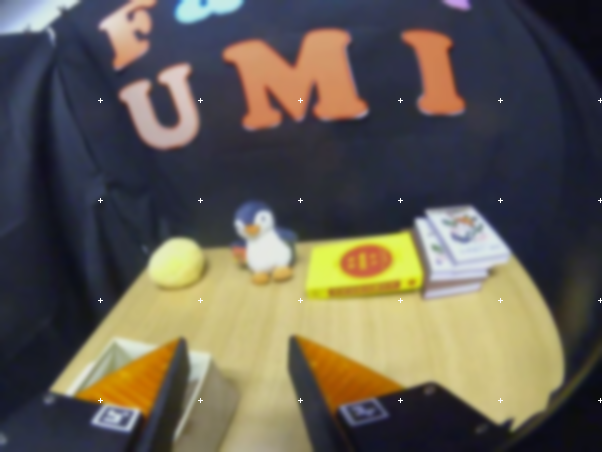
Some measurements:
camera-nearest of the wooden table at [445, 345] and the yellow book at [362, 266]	The wooden table
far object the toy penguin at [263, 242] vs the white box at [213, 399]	The toy penguin
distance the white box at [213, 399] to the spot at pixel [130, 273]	104.4 centimetres
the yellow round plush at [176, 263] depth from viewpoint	68.7 centimetres
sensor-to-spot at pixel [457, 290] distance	56.5 centimetres
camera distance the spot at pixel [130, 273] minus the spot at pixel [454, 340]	63.9 centimetres
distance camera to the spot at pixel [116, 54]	64.7 centimetres
